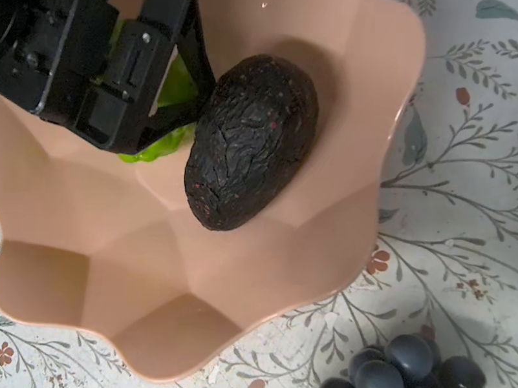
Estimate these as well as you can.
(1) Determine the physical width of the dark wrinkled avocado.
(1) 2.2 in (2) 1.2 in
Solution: (1)
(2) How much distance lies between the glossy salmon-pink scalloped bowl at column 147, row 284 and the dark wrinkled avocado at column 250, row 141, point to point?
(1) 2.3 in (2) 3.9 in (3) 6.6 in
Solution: (2)
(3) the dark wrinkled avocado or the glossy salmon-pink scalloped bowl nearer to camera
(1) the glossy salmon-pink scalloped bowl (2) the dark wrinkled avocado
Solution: (2)
